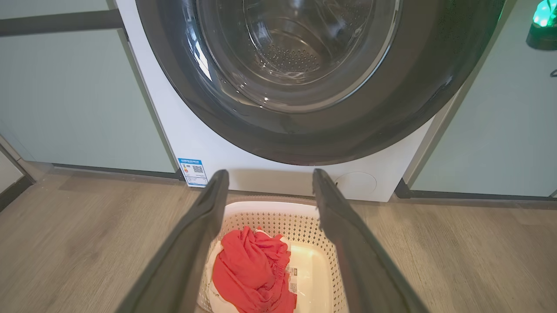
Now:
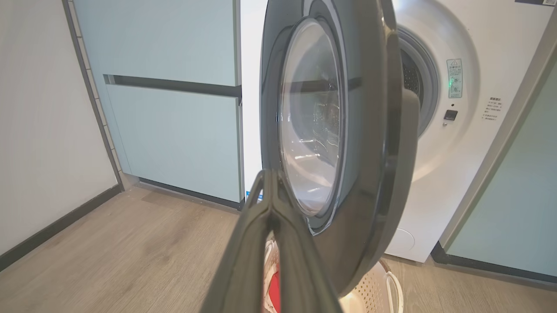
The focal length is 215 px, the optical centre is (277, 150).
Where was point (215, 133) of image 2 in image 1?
[110, 89]
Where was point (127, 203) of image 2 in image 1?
[41, 197]
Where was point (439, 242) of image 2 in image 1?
[403, 179]
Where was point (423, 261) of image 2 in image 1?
[386, 200]
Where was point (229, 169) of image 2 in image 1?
[148, 135]
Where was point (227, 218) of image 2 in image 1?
[168, 193]
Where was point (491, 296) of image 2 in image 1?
[455, 224]
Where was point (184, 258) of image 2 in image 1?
[117, 250]
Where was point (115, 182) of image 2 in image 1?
[20, 174]
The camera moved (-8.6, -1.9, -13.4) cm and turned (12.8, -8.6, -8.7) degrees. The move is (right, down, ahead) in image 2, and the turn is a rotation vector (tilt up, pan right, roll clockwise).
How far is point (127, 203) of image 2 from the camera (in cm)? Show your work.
Same point in image 1: (41, 197)
Lens distortion: too large to triangulate
Depth ≈ 89.5 cm
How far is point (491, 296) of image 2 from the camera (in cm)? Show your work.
Same point in image 1: (455, 224)
Lens distortion: too large to triangulate
Depth ≈ 57.4 cm
